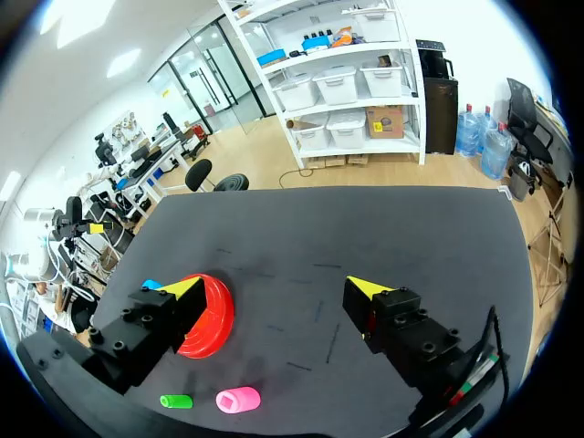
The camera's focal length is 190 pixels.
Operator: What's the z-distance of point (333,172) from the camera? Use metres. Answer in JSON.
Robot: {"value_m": 1.556}
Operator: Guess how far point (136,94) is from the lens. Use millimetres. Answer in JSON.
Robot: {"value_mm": 2956}
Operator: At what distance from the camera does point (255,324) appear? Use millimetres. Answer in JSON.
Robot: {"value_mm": 263}
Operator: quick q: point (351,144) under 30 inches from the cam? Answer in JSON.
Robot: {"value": false}
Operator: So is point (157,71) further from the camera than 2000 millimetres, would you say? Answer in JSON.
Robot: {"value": true}
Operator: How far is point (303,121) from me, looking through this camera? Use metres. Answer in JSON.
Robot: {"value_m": 1.466}
